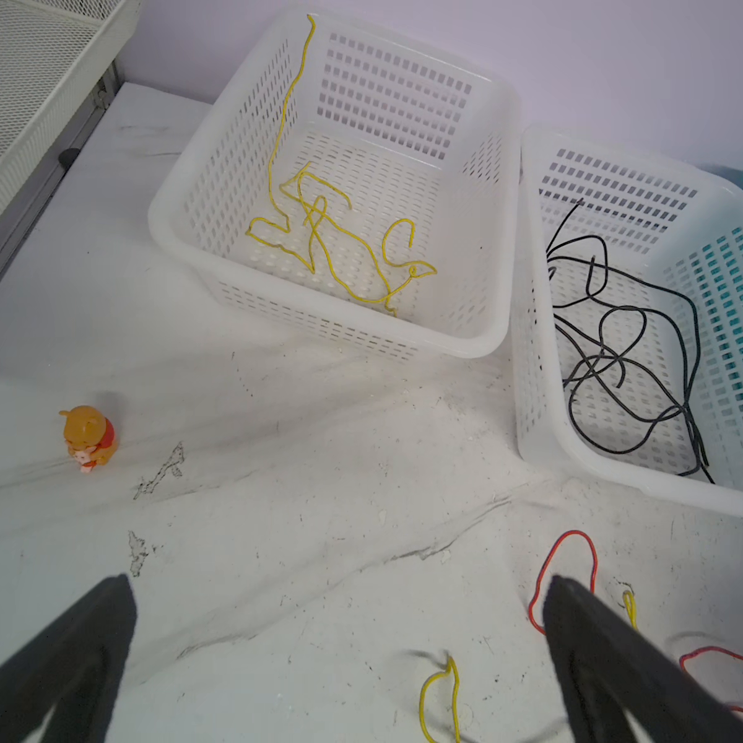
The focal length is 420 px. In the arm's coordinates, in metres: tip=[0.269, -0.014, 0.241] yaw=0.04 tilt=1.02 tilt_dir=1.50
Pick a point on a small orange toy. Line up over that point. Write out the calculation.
Small orange toy: at (91, 439)
Going straight down, the gripper lands at: (279, 627)
Offset right in the picture ≈ -0.134 m
Offset up in the picture ≈ 0.102 m
Picture right, in the arm's axes = (cos(yaw), sin(yaw)) = (cos(0.04), sin(0.04)) = (0.999, 0.040)
Picture up, in the arm's axes = (-sin(yaw), cos(yaw)) = (-0.040, 0.999)
Move = offset right · picture right + offset up · picture up = -0.134 · (0.999, 0.040) + 0.102 · (-0.040, 0.999) = (-0.138, 0.097) m
Target = tip + move = (0.269, -0.014) + (-0.138, 0.097) = (0.131, 0.083) m
Distance to move = √((-0.138)² + 0.097²) = 0.169 m
Lined up before the move (within 0.02 m)? 0.169 ≥ 0.02, so no
